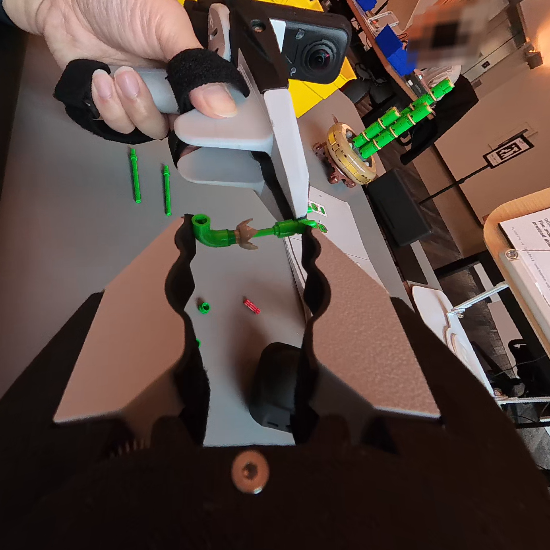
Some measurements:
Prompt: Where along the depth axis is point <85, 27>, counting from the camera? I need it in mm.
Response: 161 mm

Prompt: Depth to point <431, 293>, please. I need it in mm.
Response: 576 mm

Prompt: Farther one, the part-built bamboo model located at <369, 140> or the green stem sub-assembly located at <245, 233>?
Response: the part-built bamboo model

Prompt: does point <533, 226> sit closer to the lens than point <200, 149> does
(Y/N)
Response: N

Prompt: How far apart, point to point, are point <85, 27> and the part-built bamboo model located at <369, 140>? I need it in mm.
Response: 389 mm

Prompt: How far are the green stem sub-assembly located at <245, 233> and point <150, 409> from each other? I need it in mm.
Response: 88 mm

